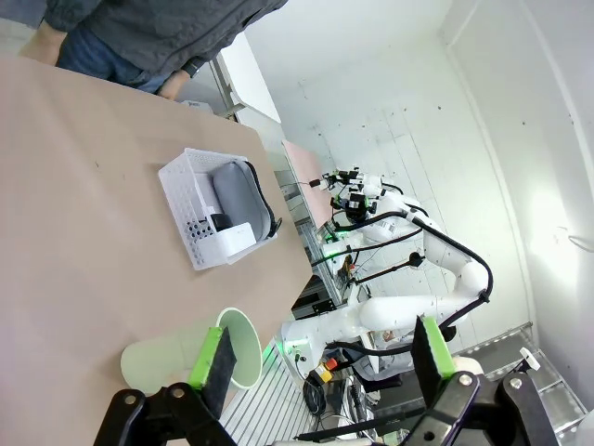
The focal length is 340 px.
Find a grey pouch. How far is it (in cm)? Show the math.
Pixel: (236, 183)
Endpoints: (225, 164), (264, 239)
Apparent span = √((264 - 225)² + (239 - 164)²) = 85 px
Real span ≈ 18.9 cm
Depth = focal length × real span / apparent span = 340 × 18.9 / 85 = 75.6 cm
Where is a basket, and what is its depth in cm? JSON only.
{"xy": [187, 180], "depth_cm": 54.8}
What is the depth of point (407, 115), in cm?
304.8
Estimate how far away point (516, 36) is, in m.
1.573
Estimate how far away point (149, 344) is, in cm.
34.4
